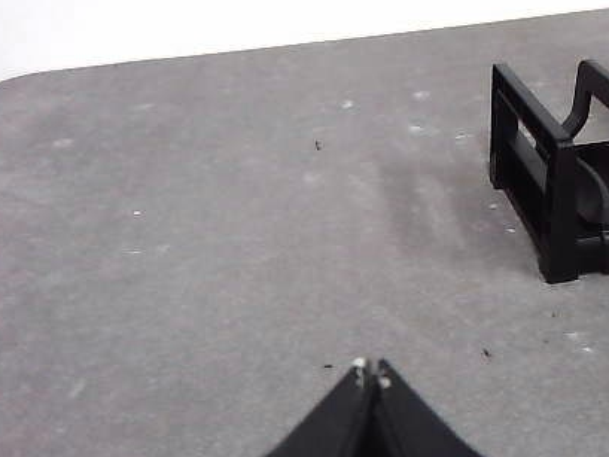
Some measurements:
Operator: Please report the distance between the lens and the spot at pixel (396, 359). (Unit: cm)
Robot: 30.0 cm.
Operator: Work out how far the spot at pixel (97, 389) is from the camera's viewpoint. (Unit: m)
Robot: 0.312 m.
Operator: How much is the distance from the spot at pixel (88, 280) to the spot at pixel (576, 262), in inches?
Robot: 10.4 in.
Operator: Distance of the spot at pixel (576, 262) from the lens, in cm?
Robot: 32.7 cm.
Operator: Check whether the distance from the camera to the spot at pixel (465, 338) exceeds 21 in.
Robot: No.
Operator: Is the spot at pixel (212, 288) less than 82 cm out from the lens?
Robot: Yes.
